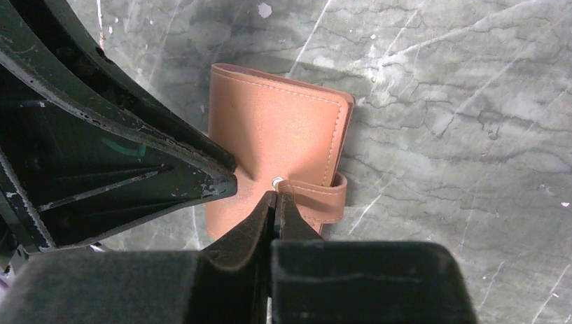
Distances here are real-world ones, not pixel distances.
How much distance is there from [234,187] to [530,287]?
0.151 m

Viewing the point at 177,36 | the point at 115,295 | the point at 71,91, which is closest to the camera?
the point at 115,295

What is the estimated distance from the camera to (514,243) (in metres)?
0.138

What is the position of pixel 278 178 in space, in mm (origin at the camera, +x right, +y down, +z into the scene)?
(-4, 9, 157)

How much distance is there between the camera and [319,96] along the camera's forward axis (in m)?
0.134

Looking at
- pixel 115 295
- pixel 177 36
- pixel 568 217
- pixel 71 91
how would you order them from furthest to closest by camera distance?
pixel 177 36 → pixel 568 217 → pixel 71 91 → pixel 115 295

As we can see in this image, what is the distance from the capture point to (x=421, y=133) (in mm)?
139

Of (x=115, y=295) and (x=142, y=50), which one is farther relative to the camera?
(x=142, y=50)

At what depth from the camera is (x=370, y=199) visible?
16.1 cm

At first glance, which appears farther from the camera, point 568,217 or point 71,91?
point 568,217

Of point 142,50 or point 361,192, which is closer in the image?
point 361,192

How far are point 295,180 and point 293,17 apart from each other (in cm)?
8.0

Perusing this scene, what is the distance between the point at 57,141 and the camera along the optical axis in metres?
0.112

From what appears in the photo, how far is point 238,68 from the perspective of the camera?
0.161m

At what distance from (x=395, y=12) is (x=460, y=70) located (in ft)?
0.121

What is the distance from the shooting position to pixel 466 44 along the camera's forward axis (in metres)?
0.121

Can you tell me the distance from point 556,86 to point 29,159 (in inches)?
7.74

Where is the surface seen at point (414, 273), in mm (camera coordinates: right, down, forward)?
(13, 12, 31)

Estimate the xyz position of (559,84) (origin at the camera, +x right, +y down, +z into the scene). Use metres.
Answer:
(0.104, -0.030, 0.113)

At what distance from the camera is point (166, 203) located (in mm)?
145

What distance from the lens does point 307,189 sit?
0.150 metres

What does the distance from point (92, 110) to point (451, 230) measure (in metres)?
0.163

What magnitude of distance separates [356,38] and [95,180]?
5.01 inches
